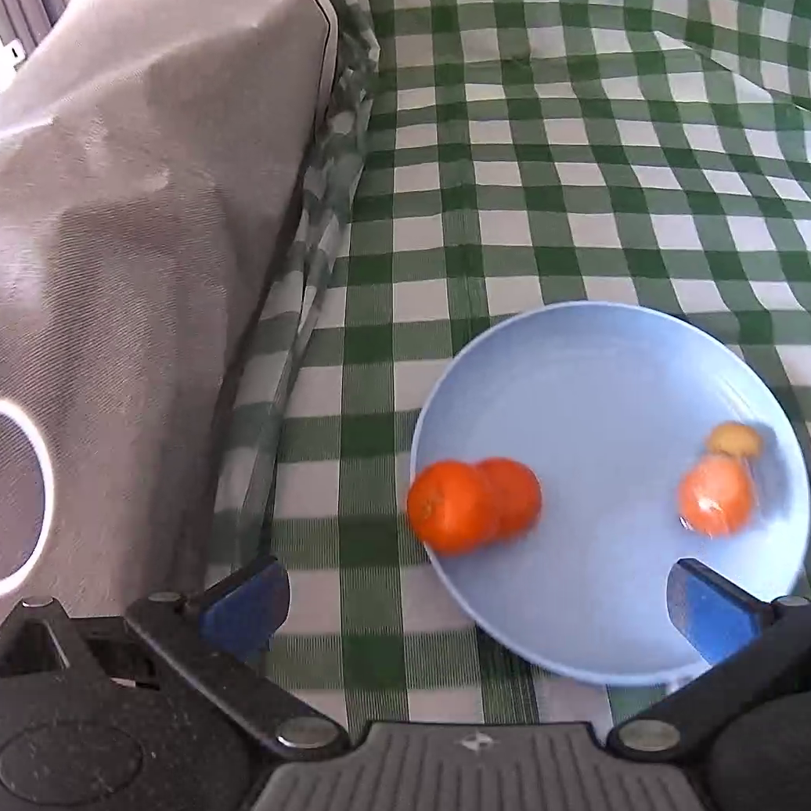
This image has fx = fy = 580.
Going by the picture, should the small orange at (x=714, y=495) be shifted left or right to make it less off-centre?
Answer: left
If a laser pointer's dot moved from the orange fruit at (x=452, y=513) to the small orange at (x=714, y=495) on a screen displaying this picture, would it travel left or right?
Answer: right
